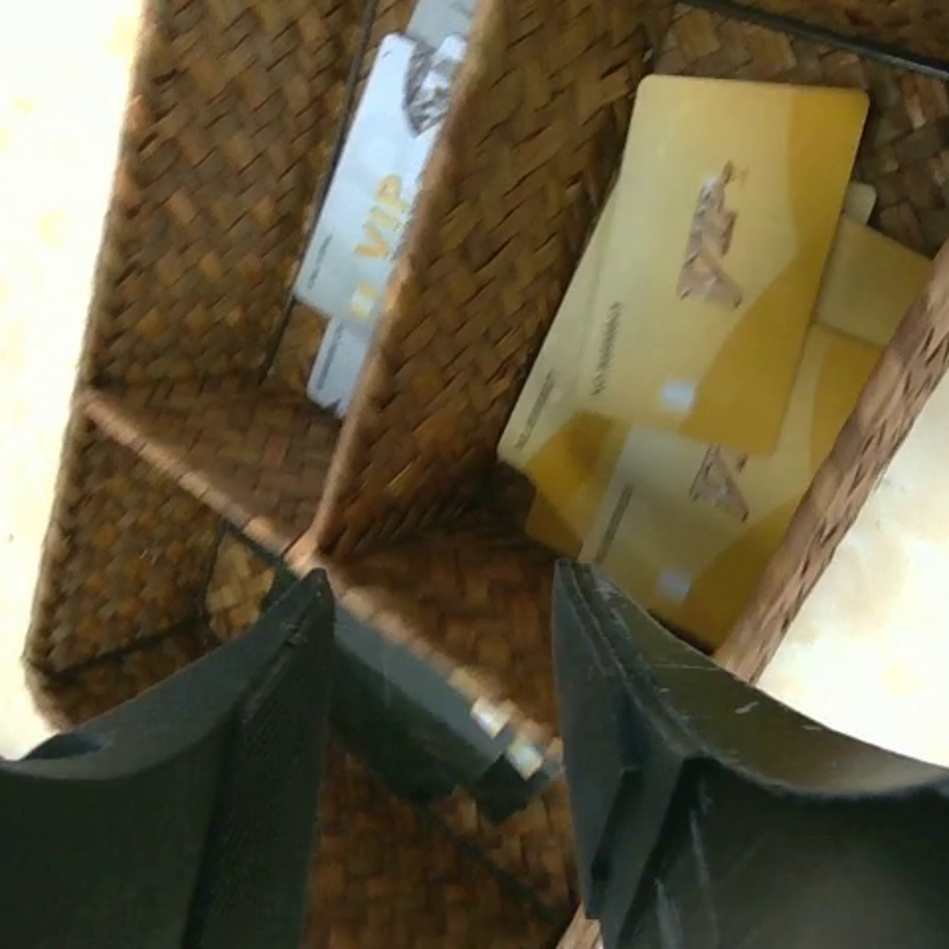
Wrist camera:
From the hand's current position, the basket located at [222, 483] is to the left.
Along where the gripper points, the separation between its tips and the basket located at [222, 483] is 6.0 centimeters.
